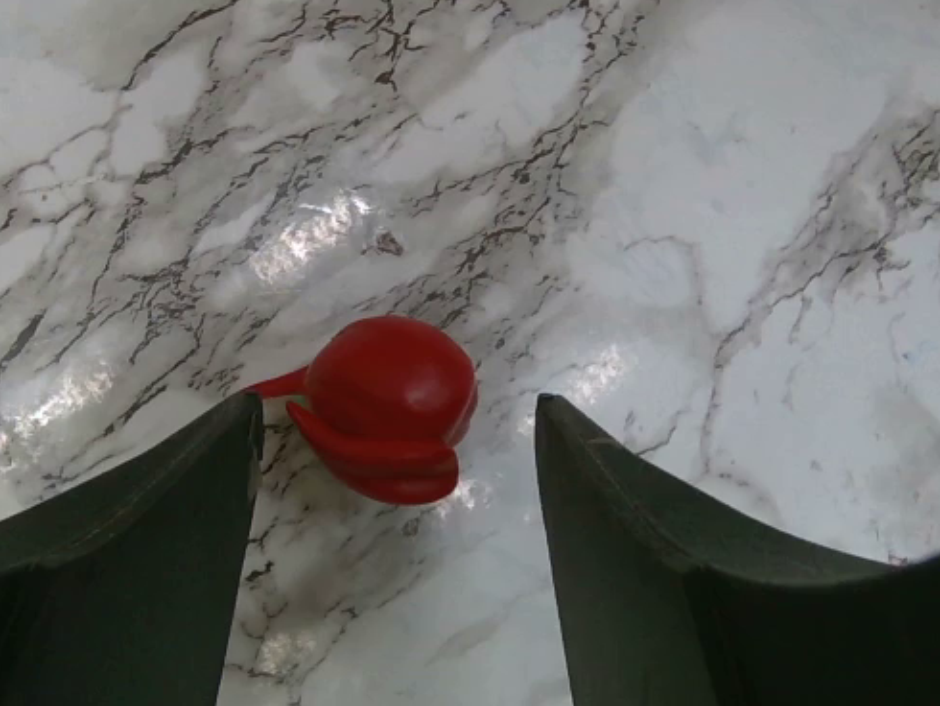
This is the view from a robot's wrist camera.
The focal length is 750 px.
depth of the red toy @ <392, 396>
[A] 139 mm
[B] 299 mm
A
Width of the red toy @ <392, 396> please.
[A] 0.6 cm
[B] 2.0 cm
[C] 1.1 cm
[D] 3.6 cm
D
